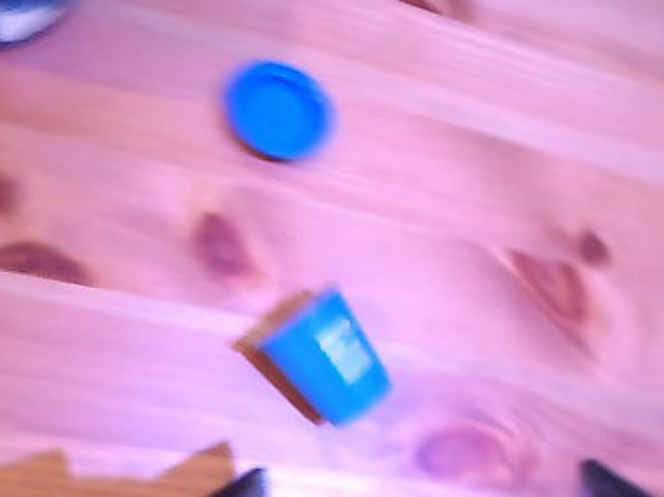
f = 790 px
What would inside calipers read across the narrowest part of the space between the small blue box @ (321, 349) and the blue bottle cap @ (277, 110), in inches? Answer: 2.3 inches
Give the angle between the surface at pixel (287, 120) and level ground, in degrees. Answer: 2 degrees
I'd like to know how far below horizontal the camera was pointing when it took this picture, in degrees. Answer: 64 degrees
